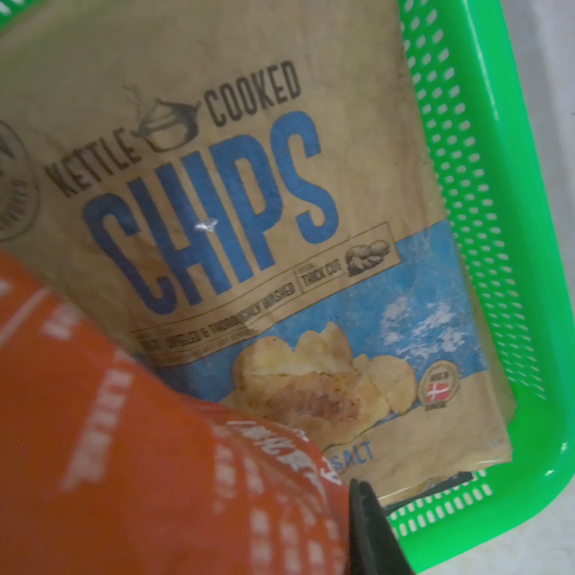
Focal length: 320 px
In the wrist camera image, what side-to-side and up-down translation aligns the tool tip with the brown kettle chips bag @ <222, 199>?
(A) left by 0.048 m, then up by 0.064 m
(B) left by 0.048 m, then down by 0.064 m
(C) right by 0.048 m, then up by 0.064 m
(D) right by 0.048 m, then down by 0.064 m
A
